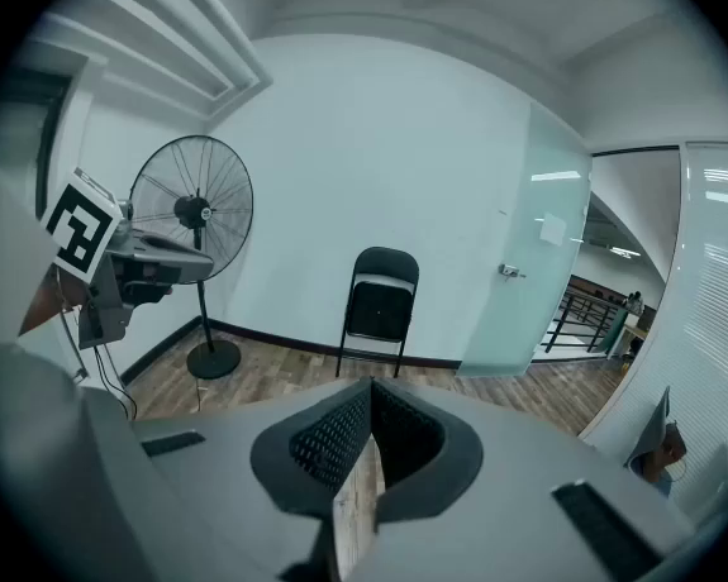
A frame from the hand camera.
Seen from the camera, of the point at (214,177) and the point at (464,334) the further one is the point at (464,334).
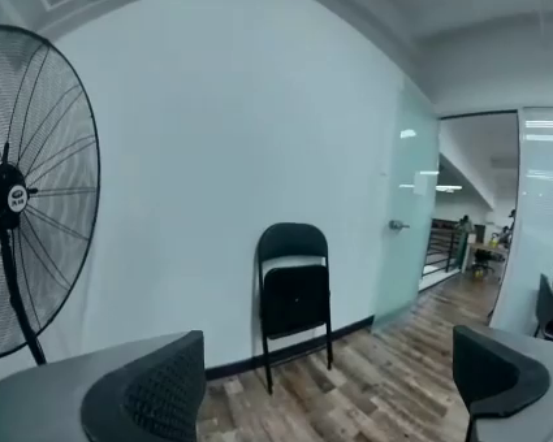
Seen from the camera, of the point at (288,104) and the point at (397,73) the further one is the point at (397,73).
